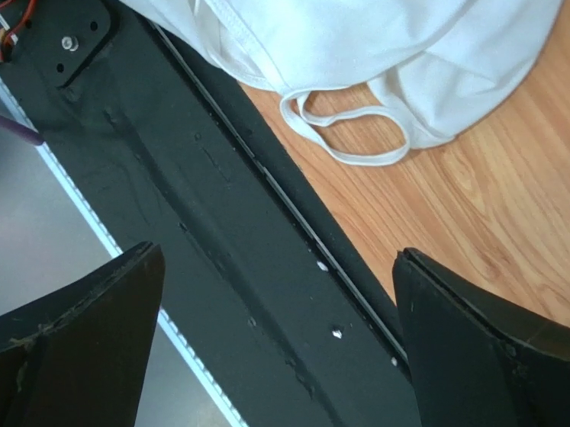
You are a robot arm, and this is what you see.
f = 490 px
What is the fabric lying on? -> A wood-grain surface
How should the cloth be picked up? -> Grip a fold of the fabric gently and lift it slowly so that its loops don't snag.
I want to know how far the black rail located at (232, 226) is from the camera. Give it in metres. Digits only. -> 0.321
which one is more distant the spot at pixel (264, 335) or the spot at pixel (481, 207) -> spot at pixel (264, 335)
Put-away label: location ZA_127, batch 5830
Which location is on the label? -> ZA_127
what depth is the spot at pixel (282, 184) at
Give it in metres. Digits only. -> 0.309
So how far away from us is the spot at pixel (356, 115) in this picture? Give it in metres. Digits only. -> 0.267
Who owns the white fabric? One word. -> Unknown
